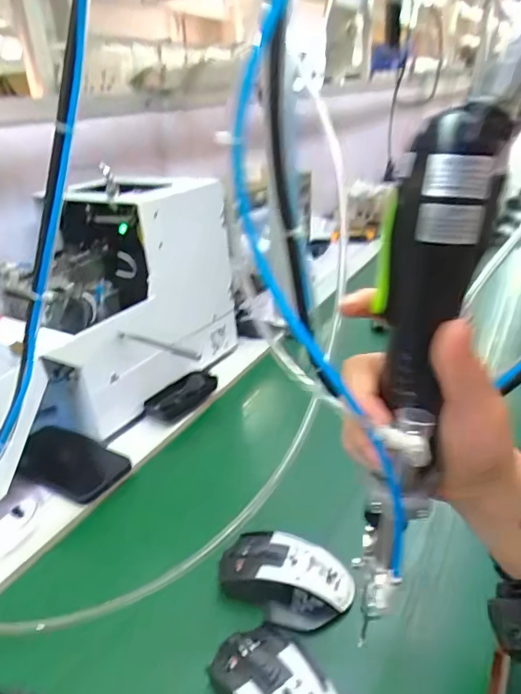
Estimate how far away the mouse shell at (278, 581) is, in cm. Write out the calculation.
Edge pixels: (223, 552), (351, 608)
Actual span ≈ 12.1 cm
Apparent span = √((351 - 223)² + (608 - 552)²) = 140 px
Focal length ≈ 500 px
Depth = focal length · actual span / apparent span = 500 · 12.1 / 140 = 43.2 cm
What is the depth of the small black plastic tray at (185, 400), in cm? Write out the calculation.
Edge pixels: (152, 418), (214, 375)
Actual span ≈ 10.3 cm
Apparent span = √((214 - 152)² + (418 - 375)²) = 75 px
Depth = focal length · actual span / apparent span = 500 · 10.3 / 75 = 68.7 cm
